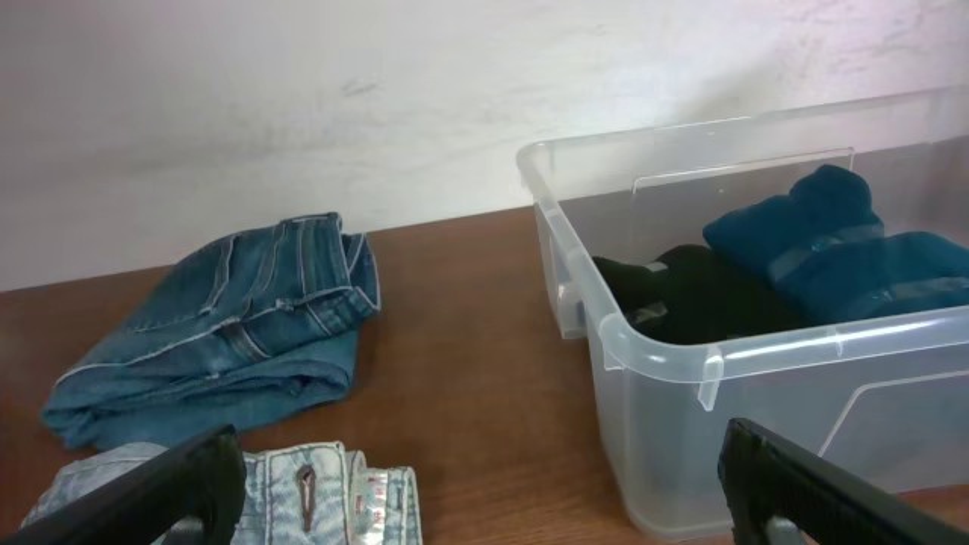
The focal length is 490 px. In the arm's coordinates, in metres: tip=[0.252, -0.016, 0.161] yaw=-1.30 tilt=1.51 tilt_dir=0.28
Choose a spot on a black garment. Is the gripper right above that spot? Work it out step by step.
Black garment: at (691, 300)
Spot straight below the gripper: below the picture
Offset right in the picture ≈ 0.120 m
Offset up in the picture ≈ 0.198 m
Picture right, in the arm's axes = (cos(yaw), sin(yaw)) = (cos(-1.30), sin(-1.30)) = (0.267, -0.964)
Picture up, in the arm's axes = (-sin(yaw), cos(yaw)) = (0.964, 0.267)
Move = offset right * picture right + offset up * picture up = 0.120 * (0.267, -0.964) + 0.198 * (0.964, 0.267) = (0.223, -0.063) m
New position = tip + move = (0.252, -0.016) + (0.223, -0.063) = (0.475, -0.079) m
Distance to move = sqrt(0.223^2 + (-0.063)^2) = 0.232 m
Lined up (within 0.02 m)? 0.232 >= 0.02, so no
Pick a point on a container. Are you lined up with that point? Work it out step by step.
Container: at (856, 385)
Spot straight below the gripper: below the picture
Offset right in the picture ≈ 0.138 m
Offset up in the picture ≈ 0.077 m
Picture right, in the arm's axes = (cos(yaw), sin(yaw)) = (cos(-1.30), sin(-1.30)) = (0.267, -0.964)
Picture up, in the arm's axes = (-sin(yaw), cos(yaw)) = (0.964, 0.267)
Move = offset right * picture right + offset up * picture up = 0.138 * (0.267, -0.964) + 0.077 * (0.964, 0.267) = (0.111, -0.112) m
New position = tip + move = (0.252, -0.016) + (0.111, -0.112) = (0.363, -0.128) m
Distance to move = sqrt(0.111^2 + (-0.112)^2) = 0.158 m
Lined up (within 0.02 m)? 0.158 >= 0.02, so no
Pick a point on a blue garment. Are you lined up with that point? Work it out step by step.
Blue garment: at (230, 353)
Spot straight below the gripper: below the picture
Offset right in the picture ≈ -0.192 m
Offset up in the picture ≈ 0.203 m
Picture right, in the arm's axes = (cos(yaw), sin(yaw)) = (cos(-1.30), sin(-1.30)) = (0.267, -0.964)
Picture up, in the arm's axes = (-sin(yaw), cos(yaw)) = (0.964, 0.267)
Move = offset right * picture right + offset up * picture up = -0.192 * (0.267, -0.964) + 0.203 * (0.964, 0.267) = (0.144, 0.239) m
New position = tip + move = (0.252, -0.016) + (0.144, 0.239) = (0.396, 0.223) m
Distance to move = sqrt(0.144^2 + 0.239^2) = 0.279 m
Lined up (within 0.02 m)? 0.279 >= 0.02, so no
